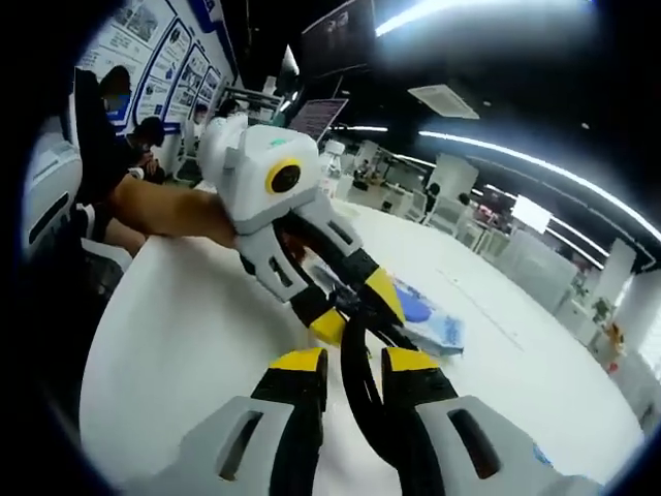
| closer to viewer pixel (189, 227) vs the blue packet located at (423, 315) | pixel (189, 227) |
